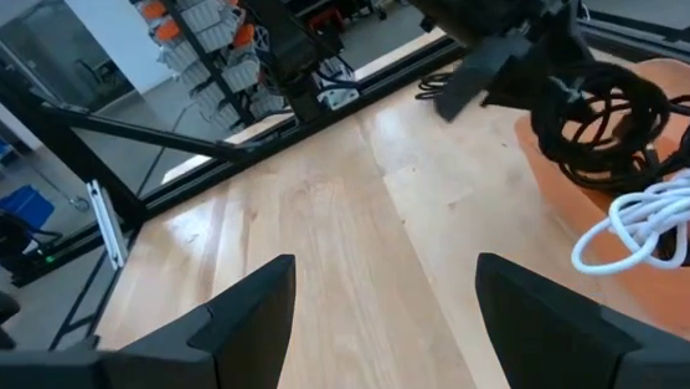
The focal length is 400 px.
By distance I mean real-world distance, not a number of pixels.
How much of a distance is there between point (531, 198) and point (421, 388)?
0.193 m

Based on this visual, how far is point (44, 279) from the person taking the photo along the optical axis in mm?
730

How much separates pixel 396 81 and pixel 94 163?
50.3 cm

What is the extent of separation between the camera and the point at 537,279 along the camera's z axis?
0.086m

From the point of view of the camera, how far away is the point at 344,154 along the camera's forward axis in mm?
573

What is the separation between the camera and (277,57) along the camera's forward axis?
56.8cm

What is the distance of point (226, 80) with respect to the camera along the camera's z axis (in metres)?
2.611

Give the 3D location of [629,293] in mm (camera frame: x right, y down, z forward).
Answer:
(187, 65, 259)

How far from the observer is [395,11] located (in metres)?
3.858

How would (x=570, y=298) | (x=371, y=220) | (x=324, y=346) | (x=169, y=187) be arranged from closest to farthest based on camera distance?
(x=570, y=298) < (x=324, y=346) < (x=371, y=220) < (x=169, y=187)

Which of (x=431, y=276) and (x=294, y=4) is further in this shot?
(x=294, y=4)

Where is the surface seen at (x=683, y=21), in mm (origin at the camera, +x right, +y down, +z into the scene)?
(1557, -794, 1838)

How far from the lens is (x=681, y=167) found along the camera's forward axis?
0.240 metres

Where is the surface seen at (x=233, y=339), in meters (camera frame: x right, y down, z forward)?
(-0.018, 0.023, 0.063)

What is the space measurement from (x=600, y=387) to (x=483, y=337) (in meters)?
0.240

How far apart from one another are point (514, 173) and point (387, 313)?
7.34 inches

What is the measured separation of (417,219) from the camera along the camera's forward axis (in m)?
0.404

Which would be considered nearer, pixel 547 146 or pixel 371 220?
pixel 547 146

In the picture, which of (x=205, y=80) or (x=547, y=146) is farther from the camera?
(x=205, y=80)

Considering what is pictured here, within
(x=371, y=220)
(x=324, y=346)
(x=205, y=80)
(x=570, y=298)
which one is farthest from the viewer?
(x=205, y=80)

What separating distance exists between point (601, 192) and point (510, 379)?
23.8 centimetres

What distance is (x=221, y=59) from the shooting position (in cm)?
263.0

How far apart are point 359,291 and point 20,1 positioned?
5.289 m
